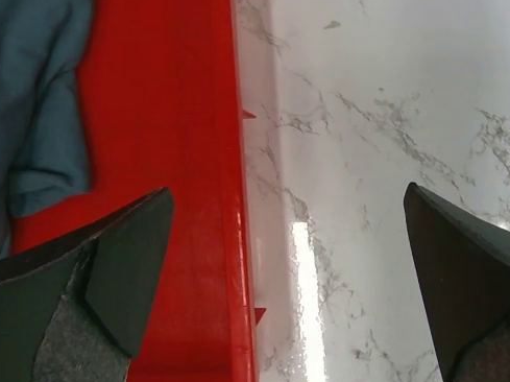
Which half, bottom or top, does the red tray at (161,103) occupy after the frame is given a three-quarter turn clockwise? Bottom.
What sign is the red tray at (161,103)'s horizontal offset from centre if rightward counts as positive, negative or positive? Negative.
